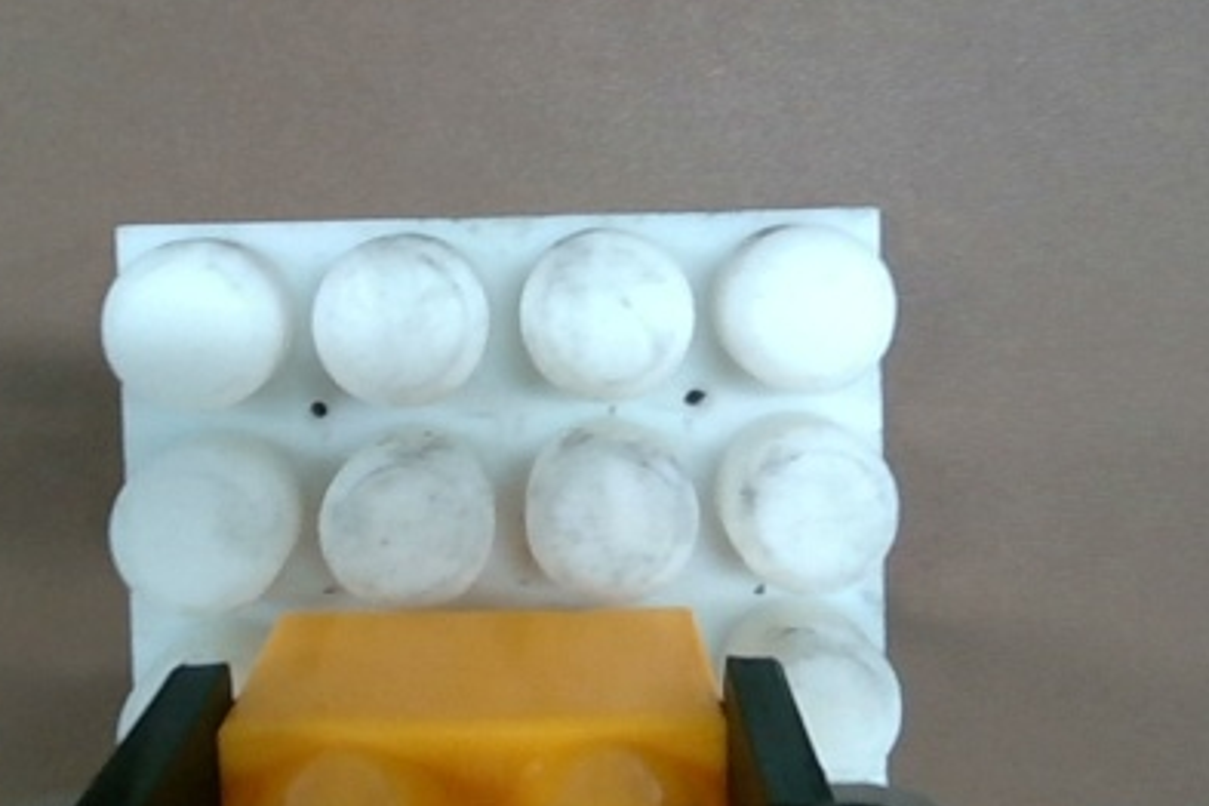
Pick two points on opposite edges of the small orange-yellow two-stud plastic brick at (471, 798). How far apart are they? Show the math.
Physical span: about 5.8 cm
Edges: (226, 798), (721, 798)
Span in pixels = 721 - 226 = 495 px
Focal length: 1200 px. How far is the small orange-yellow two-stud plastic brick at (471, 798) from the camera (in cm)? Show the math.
Distance = focal length * physical span / span in pixels = 1200 * 5.8 / 495 = 14.1 cm
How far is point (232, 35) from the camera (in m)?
0.201
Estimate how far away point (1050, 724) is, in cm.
21.1
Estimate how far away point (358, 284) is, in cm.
18.1
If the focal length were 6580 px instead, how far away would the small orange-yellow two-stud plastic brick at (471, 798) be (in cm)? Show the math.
Distance = focal length * physical span / span in pixels = 6580 * 5.8 / 495 = 77.1 cm
